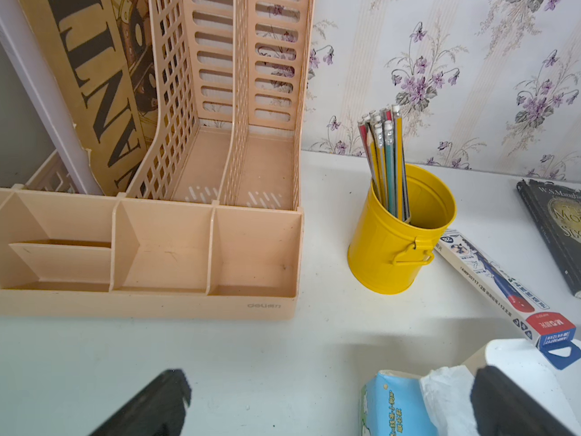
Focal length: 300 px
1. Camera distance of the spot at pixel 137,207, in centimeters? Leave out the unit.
29.1
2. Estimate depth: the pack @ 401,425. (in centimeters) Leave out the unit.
21.8
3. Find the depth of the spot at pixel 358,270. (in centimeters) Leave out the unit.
35.2
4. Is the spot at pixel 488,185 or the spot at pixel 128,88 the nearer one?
spot at pixel 128,88
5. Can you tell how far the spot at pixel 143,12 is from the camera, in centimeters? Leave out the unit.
32.1
